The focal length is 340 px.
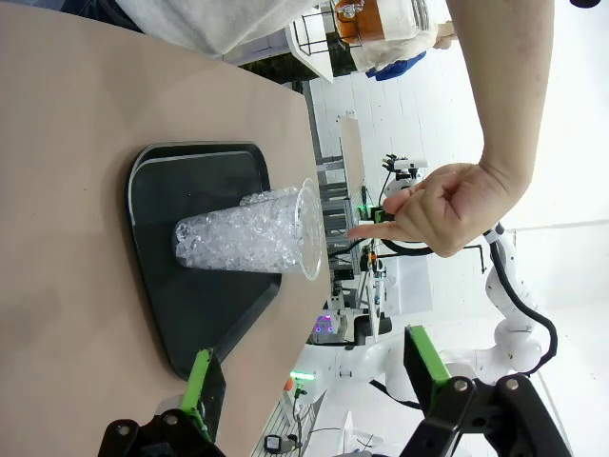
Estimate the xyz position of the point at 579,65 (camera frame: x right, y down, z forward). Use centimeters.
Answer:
(339.4, -229.1, 292.4)

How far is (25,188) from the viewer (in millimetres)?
182

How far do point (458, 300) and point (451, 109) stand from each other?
260.7 cm

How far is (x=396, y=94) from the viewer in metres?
3.95

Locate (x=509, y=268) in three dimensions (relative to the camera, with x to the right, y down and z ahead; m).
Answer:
(0.490, 0.053, 0.754)

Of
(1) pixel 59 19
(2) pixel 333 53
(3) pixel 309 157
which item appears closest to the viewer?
(1) pixel 59 19

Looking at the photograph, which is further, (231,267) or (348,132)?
(348,132)

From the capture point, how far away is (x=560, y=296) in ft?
12.41

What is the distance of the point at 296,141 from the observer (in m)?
0.81

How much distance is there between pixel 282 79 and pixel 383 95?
7.068 feet

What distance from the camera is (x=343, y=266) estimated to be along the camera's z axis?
2.79 meters

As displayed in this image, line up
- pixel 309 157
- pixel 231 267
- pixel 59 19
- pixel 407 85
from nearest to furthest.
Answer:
pixel 59 19 → pixel 231 267 → pixel 309 157 → pixel 407 85

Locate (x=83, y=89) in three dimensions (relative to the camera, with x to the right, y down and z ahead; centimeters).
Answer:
(-19.5, -13.4, 22.7)

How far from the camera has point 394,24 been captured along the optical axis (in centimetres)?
77.0

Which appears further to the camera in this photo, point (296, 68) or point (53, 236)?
point (296, 68)

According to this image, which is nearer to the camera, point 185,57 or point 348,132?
point 185,57

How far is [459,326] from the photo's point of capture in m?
4.40

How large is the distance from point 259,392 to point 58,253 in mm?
418

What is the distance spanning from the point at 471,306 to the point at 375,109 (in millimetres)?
3007

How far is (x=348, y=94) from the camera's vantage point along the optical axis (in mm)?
4069

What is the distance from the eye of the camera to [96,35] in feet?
0.75

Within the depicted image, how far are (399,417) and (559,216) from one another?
3.13 m

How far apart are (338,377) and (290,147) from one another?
62.5 cm
